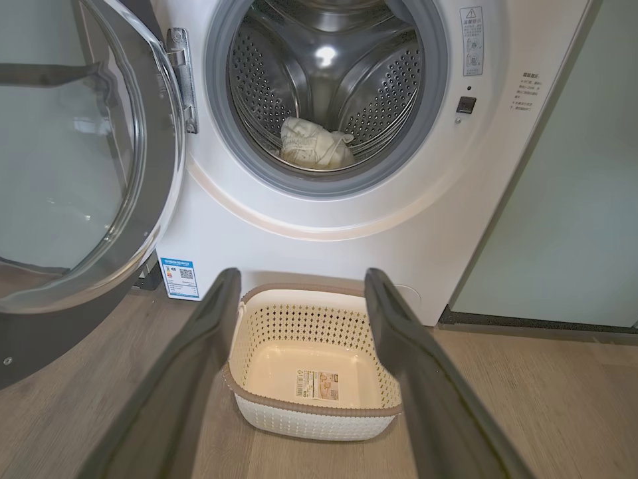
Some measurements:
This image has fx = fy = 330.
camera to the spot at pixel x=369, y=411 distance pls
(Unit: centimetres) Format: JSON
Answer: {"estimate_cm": 45.5}
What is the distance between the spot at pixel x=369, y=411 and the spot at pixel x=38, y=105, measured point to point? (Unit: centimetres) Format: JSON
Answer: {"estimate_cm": 51.2}
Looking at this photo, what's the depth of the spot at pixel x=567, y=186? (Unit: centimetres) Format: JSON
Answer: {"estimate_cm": 52.1}
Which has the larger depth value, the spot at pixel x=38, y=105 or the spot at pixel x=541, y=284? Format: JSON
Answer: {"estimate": "spot at pixel x=541, y=284"}
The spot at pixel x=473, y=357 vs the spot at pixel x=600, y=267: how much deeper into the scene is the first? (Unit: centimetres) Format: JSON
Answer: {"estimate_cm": 9.9}
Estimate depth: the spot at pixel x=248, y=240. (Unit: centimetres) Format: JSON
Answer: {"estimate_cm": 61.3}
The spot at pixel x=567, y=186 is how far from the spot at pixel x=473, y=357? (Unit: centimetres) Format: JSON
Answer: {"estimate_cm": 39.7}
